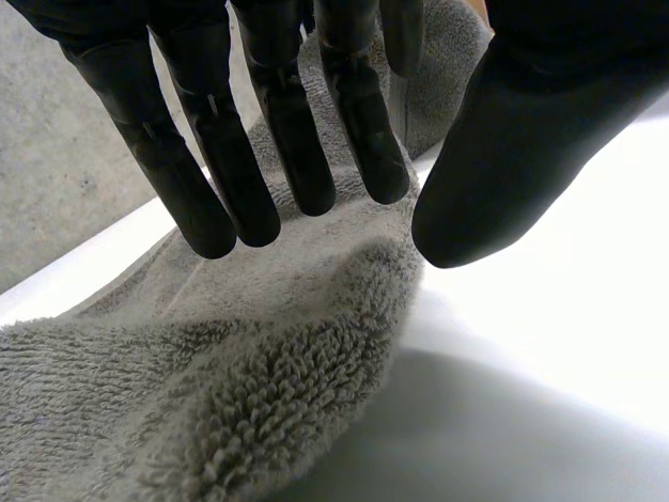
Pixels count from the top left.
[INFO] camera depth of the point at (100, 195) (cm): 69
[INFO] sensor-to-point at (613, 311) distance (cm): 19
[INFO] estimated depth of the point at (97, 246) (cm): 60
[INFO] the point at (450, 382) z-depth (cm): 18
